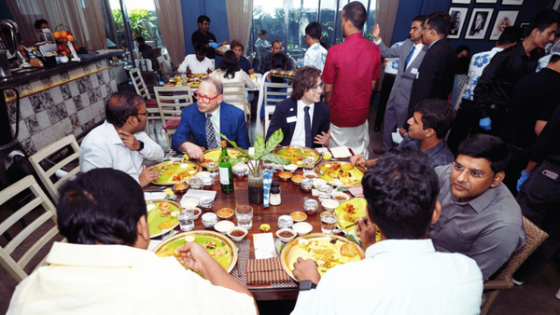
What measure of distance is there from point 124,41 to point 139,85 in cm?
339

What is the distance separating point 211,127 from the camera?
296 cm

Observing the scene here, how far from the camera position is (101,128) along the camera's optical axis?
2.18 m

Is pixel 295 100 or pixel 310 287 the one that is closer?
pixel 310 287

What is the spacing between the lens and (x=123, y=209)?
92cm

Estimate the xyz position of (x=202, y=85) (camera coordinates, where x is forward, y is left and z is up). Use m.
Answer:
(2.81, 0.81, 0.75)

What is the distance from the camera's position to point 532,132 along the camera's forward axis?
271cm

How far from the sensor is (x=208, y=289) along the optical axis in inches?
36.7

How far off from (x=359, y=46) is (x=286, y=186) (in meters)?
2.16

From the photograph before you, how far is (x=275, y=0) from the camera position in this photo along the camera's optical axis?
794cm

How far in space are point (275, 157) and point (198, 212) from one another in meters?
0.62

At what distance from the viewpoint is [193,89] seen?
4988 mm

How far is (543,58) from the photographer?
11.8ft

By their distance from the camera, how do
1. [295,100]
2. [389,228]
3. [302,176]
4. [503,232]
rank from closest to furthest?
[389,228]
[503,232]
[302,176]
[295,100]

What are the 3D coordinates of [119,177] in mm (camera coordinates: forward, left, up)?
(979, 578, -72)

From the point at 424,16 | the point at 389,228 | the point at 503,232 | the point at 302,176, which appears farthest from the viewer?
the point at 424,16

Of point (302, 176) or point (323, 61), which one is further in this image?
point (323, 61)

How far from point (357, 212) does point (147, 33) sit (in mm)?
8752

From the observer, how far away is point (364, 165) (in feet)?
7.86

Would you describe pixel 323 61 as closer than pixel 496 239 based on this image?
No

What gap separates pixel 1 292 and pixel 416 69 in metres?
5.04

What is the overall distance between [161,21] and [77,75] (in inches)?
148

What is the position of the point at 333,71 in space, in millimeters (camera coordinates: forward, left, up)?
(3422, -677, 1089)
